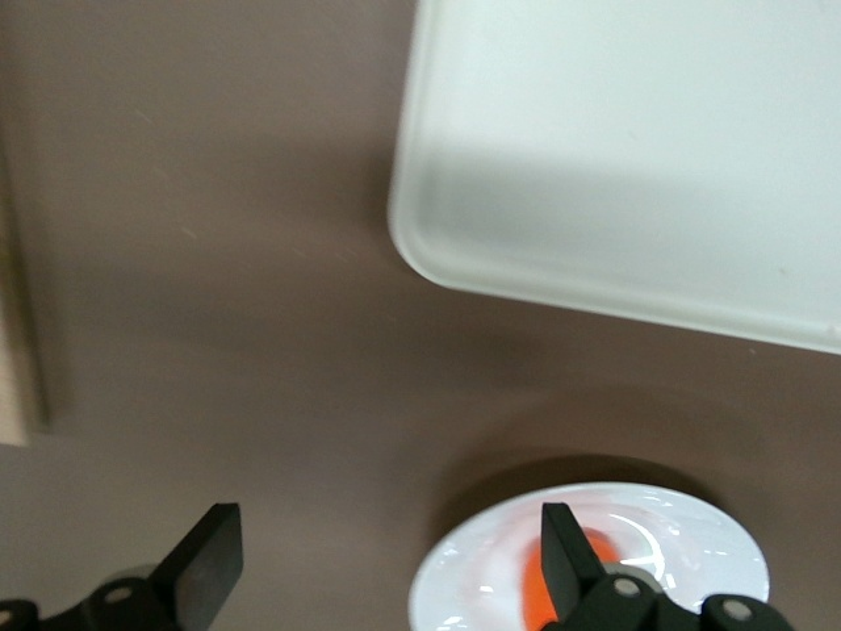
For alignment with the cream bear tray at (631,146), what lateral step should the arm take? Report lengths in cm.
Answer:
right: 10.3 cm
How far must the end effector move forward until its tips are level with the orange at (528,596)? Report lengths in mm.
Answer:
153 mm
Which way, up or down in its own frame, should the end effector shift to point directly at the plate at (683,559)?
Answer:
down
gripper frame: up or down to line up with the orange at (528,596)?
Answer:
down
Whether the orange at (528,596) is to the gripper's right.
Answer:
yes
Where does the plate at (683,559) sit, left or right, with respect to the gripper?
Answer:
right
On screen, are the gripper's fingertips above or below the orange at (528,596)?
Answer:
above
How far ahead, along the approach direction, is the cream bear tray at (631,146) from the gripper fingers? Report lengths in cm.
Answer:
7.6 cm
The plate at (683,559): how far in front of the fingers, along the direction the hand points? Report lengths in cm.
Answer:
15.1 cm
